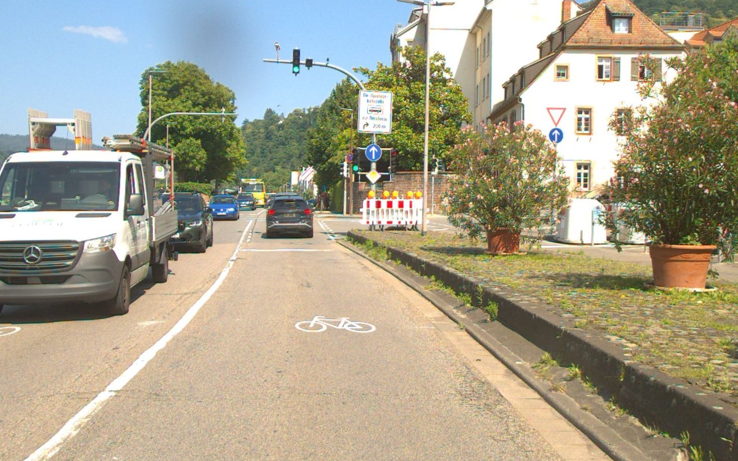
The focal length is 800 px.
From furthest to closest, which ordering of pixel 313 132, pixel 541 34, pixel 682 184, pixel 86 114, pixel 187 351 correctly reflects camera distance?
pixel 313 132 > pixel 541 34 > pixel 86 114 > pixel 682 184 > pixel 187 351

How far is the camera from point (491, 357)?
26.1 ft

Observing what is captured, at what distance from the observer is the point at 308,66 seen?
29.2m

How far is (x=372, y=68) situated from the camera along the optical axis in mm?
52860

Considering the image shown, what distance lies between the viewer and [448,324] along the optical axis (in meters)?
9.93

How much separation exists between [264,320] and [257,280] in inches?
201

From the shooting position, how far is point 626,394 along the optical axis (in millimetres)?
5813

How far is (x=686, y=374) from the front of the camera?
519 cm

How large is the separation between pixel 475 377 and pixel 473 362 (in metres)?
0.69

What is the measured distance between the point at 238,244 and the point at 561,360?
64.8ft

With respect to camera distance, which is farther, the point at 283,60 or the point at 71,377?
the point at 283,60

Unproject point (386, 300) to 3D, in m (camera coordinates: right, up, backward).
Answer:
(0.27, -1.03, -12.44)

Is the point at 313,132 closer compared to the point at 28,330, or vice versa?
the point at 28,330

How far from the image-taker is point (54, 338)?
9.00 metres

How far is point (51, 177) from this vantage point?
12.7m

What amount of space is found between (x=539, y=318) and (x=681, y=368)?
9.00 feet

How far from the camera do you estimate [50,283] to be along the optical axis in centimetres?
1025

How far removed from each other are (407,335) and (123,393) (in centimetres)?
373

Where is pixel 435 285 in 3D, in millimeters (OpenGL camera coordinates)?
(1108, -873, -13565)

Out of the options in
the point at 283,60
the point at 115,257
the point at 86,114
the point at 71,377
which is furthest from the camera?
the point at 283,60

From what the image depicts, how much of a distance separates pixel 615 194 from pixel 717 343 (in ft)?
12.6

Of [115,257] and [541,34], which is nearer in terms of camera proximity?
[115,257]

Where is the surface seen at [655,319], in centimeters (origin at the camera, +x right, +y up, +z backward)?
(263, -77, -742)
